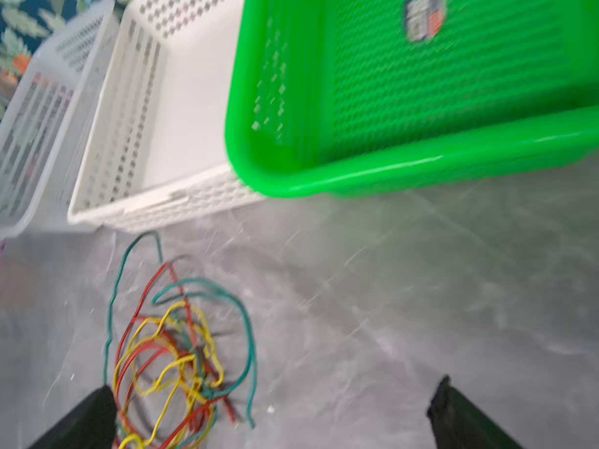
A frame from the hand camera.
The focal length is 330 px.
Which way must the green basket at pixel (571, 58) move to reach the small label, left or right?
Left.
Would 0.52 m of travel straight ahead put the fingertips short of the small label?
No.
